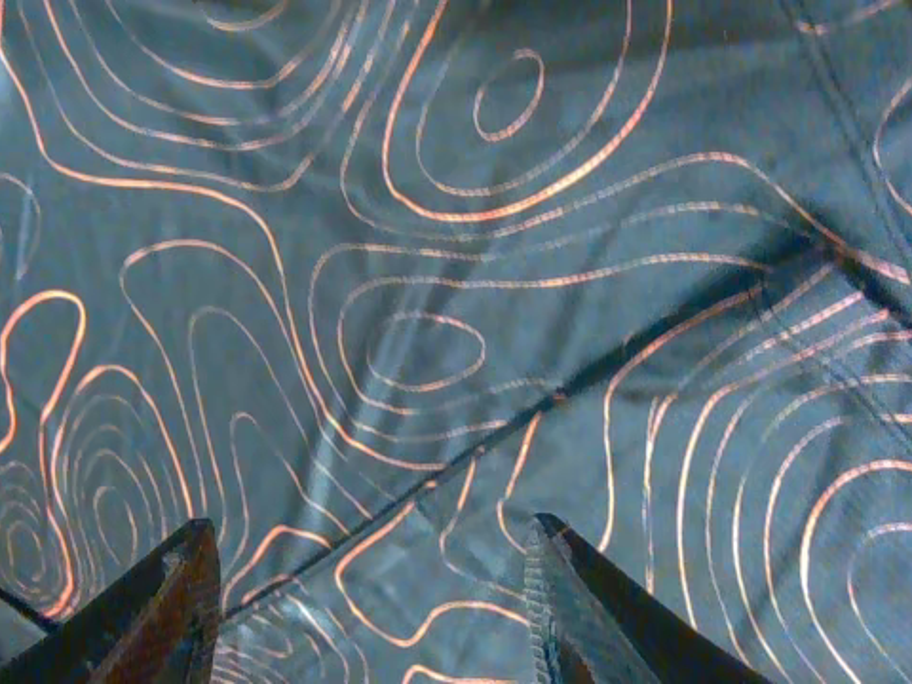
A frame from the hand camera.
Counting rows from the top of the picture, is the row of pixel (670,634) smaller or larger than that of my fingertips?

larger

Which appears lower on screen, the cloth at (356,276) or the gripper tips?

the gripper tips

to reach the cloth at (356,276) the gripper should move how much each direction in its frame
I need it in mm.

left 5; up 2; forward 131

